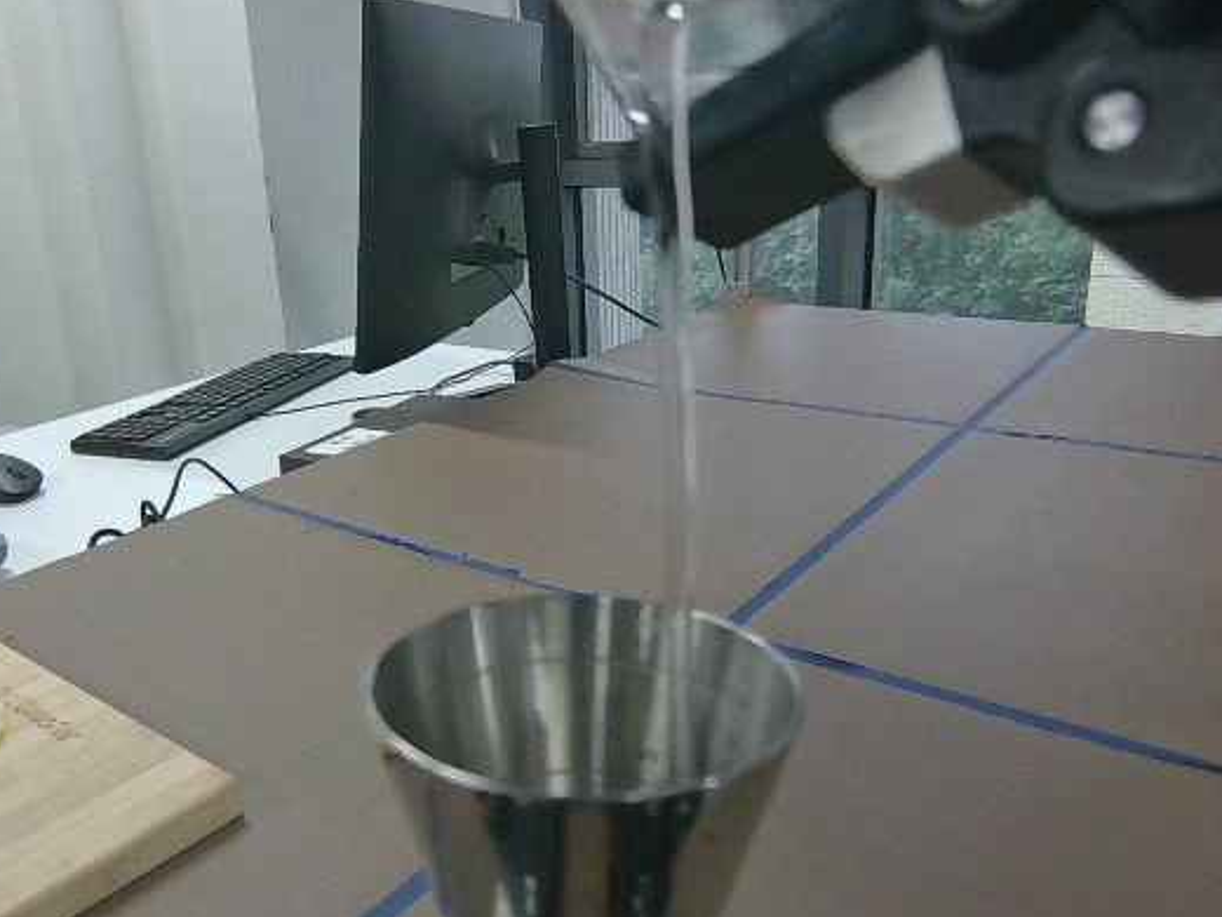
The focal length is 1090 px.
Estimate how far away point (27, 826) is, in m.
0.41
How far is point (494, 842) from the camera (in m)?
0.14
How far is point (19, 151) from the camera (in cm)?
260.2
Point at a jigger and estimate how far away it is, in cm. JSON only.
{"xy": [586, 746], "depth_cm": 18.5}
